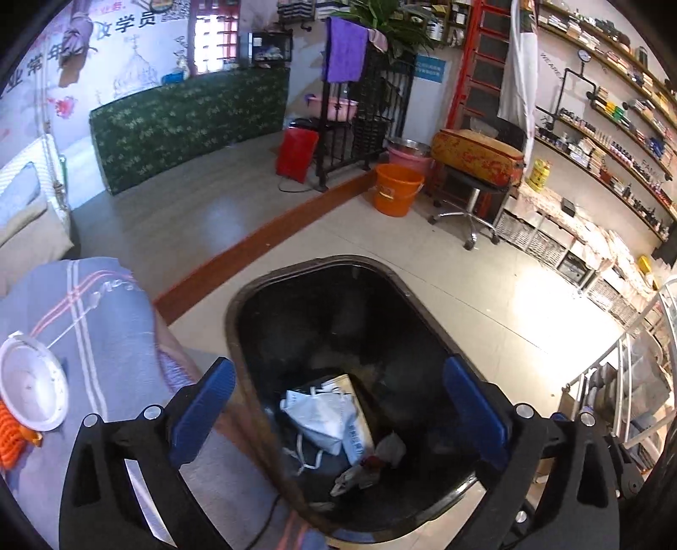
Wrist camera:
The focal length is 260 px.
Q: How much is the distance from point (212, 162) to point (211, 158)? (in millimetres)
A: 115 millimetres
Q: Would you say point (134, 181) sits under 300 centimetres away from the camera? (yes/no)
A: yes
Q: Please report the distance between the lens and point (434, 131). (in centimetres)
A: 165.8 centimetres
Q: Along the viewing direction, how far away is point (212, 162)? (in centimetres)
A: 165.0 centimetres
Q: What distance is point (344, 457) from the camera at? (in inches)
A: 15.3 inches
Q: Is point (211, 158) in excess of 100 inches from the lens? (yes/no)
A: no
